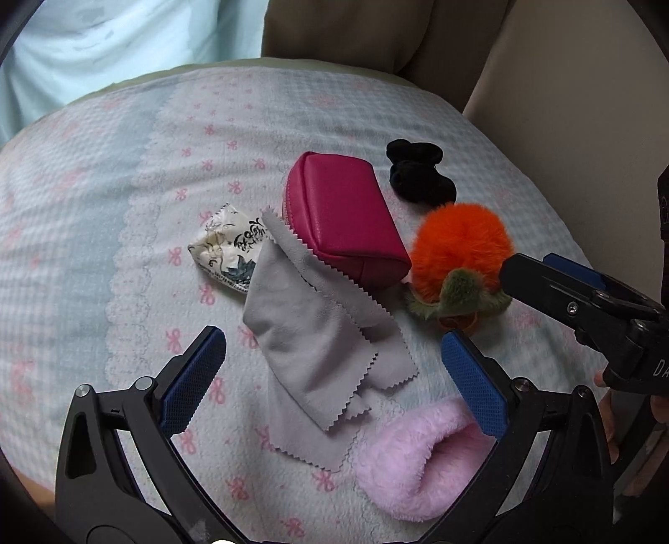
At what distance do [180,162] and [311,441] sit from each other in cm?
23.7

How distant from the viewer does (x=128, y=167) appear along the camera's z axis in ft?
0.588

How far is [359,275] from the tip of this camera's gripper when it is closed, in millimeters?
29

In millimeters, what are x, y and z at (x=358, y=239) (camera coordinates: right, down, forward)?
(12, -9, 128)

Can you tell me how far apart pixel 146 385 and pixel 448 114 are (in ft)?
1.662

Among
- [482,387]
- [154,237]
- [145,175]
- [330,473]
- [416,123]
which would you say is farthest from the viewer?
[416,123]

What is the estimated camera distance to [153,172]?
0.182 metres

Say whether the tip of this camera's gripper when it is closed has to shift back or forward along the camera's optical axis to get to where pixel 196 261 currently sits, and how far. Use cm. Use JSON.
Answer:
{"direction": "forward", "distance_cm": 2.0}

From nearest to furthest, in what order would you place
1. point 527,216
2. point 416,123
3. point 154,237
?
point 154,237, point 527,216, point 416,123

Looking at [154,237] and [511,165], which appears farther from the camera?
[511,165]

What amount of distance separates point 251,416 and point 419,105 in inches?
18.08

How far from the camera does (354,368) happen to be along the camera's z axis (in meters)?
0.116

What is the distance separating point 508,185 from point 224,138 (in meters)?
0.348

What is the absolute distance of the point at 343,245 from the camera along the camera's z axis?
0.406 ft

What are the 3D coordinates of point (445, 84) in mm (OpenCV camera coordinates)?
(288, -450, 516)

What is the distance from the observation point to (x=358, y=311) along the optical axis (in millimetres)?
121

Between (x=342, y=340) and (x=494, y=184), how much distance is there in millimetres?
283

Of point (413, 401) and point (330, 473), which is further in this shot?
point (413, 401)

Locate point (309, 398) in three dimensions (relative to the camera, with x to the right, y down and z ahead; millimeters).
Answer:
(-12, 67, 109)

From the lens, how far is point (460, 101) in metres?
0.552

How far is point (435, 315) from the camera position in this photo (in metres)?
0.128

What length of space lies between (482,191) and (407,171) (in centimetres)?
12.9

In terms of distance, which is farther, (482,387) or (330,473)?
(330,473)

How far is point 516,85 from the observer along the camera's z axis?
15.37 inches

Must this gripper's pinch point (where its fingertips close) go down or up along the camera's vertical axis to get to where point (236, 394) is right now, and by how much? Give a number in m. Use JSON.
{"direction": "down", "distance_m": 0.037}

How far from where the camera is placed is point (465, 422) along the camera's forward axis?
0.083m

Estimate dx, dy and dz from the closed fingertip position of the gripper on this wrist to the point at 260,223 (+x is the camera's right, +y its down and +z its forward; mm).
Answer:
(-47, -57, 29)
